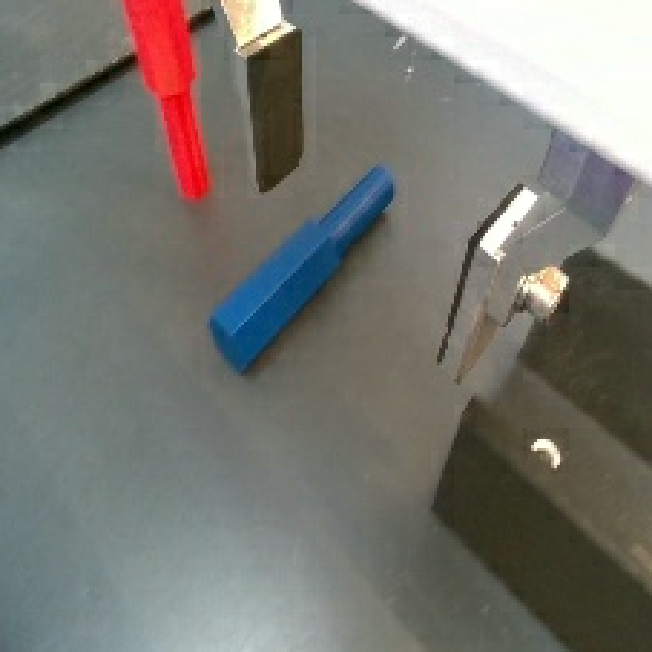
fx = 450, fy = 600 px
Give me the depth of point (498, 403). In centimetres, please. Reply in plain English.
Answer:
It's roughly 16.5 cm from the lens.
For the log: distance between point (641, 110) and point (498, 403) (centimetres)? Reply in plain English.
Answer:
Approximately 11.5 cm.
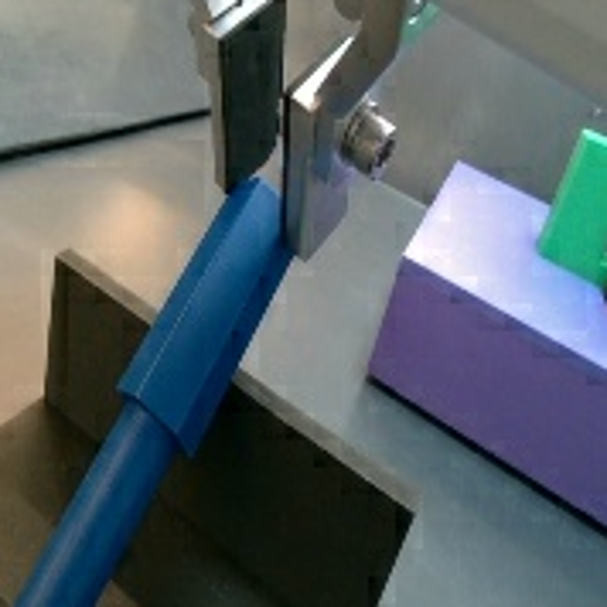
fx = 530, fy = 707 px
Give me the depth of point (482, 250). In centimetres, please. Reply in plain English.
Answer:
It's roughly 29.2 cm from the lens.
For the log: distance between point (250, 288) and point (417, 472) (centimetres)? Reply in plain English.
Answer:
Approximately 12.6 cm.
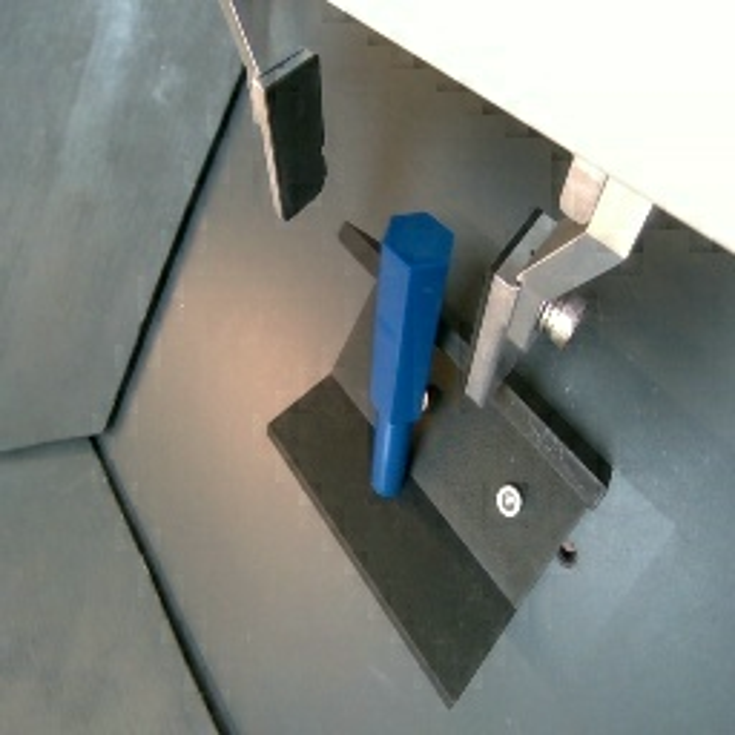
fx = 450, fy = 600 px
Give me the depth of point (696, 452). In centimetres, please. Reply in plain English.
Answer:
It's roughly 15.9 cm from the lens.
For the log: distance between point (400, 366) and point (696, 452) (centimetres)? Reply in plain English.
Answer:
Approximately 11.0 cm.
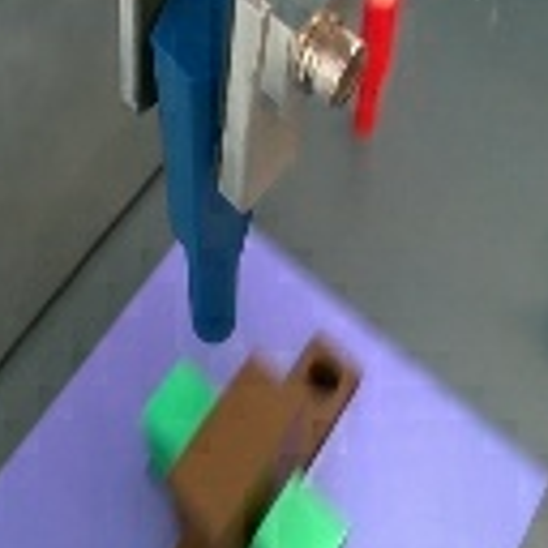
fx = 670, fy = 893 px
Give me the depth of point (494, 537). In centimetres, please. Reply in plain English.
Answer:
It's roughly 36.0 cm from the lens.
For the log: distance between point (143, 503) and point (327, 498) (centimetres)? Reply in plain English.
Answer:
Approximately 9.8 cm.
